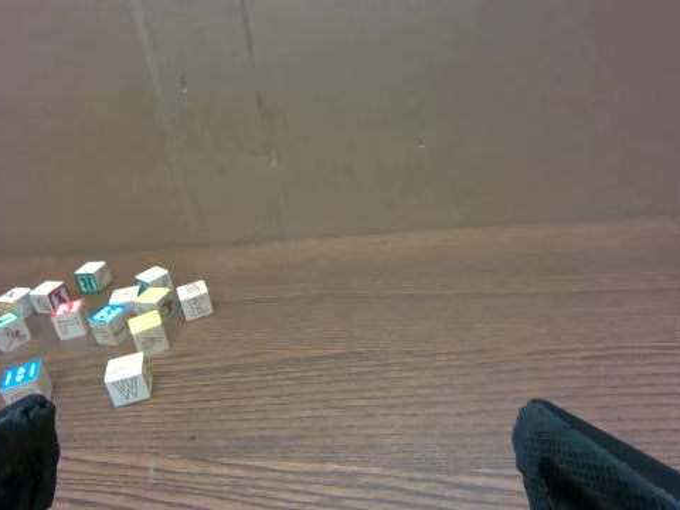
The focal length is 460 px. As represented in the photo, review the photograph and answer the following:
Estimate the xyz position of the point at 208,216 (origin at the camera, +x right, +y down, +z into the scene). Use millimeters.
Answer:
(-192, -57, 657)

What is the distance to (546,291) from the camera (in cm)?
46.6

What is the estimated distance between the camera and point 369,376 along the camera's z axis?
1.251 ft

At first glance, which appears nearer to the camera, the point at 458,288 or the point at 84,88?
the point at 458,288

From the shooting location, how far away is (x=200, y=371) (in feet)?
1.332

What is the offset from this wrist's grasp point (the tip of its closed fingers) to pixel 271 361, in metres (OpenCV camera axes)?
(-0.053, 0.061, 0.315)

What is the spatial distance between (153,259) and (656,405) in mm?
587

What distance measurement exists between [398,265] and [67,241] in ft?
1.764

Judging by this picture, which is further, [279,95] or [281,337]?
[279,95]

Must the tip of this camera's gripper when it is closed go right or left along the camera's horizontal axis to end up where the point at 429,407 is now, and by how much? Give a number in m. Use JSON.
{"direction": "right", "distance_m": 0.075}

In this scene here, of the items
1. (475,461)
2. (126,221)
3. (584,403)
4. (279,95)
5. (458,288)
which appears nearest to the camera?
(475,461)

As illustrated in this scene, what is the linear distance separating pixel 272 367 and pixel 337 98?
13.42 inches

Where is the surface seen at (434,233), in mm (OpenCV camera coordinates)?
(123, -29, 622)

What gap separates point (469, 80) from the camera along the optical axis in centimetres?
54.6

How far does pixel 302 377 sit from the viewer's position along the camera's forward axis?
0.387 m

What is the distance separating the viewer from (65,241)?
0.709 metres

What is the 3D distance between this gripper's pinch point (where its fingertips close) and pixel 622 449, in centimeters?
5.6

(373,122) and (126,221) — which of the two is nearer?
(373,122)

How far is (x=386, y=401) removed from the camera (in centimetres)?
35.3

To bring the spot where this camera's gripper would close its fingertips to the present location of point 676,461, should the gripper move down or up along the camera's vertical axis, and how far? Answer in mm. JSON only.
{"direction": "down", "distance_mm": 87}

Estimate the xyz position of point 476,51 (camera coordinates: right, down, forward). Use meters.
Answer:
(0.153, -0.230, 0.532)

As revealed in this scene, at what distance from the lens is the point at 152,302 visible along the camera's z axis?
47.2 centimetres

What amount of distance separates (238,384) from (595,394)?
27.1cm

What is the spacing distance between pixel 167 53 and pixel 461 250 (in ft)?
1.446

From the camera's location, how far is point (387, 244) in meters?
0.606

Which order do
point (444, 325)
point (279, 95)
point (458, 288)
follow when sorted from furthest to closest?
point (279, 95) > point (458, 288) > point (444, 325)

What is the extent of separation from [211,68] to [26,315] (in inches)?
15.07
